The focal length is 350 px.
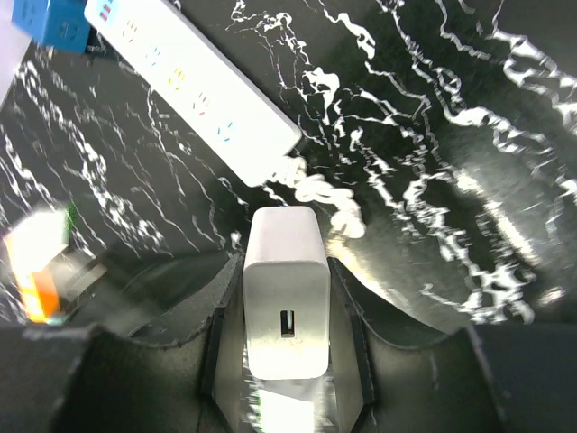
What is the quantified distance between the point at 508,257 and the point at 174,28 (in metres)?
0.405

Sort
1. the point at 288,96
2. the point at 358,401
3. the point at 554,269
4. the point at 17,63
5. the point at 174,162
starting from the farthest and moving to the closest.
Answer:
the point at 17,63 > the point at 174,162 > the point at 288,96 > the point at 554,269 > the point at 358,401

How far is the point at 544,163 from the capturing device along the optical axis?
0.294m

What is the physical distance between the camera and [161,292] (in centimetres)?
28.7

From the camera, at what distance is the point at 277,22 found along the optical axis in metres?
0.358

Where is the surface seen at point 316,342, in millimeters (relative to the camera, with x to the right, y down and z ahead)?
(9, 45, 130)

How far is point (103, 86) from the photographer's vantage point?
0.469 meters

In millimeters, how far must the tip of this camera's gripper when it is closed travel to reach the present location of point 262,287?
28

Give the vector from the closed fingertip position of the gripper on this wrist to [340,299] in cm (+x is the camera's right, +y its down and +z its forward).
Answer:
(1.6, 0.4, -4.6)

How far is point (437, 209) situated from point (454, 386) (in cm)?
32.1

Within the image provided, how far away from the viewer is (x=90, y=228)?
1.778ft

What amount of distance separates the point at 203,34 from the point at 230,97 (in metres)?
0.094

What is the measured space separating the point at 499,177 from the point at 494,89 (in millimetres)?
75

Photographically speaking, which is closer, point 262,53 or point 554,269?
point 554,269

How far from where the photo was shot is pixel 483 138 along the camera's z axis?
1.009 feet

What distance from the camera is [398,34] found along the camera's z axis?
31.6cm

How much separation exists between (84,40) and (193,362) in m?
0.535

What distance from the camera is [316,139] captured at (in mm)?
368

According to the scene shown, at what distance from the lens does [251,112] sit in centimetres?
36.0

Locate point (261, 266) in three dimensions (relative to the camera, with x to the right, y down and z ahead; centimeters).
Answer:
(-1.0, 1.6, 12.1)

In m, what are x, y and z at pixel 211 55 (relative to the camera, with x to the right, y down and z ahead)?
(-0.083, -0.170, 0.363)

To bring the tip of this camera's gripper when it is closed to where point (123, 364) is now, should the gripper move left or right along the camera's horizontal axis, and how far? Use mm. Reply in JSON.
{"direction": "left", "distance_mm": 19}

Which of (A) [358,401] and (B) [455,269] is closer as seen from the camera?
(A) [358,401]

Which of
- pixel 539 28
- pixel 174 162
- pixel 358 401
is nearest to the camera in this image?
pixel 358 401

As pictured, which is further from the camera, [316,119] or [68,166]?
[68,166]

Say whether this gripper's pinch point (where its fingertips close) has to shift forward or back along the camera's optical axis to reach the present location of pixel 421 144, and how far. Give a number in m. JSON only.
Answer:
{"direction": "forward", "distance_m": 0.180}

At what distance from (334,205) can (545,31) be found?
0.226 m
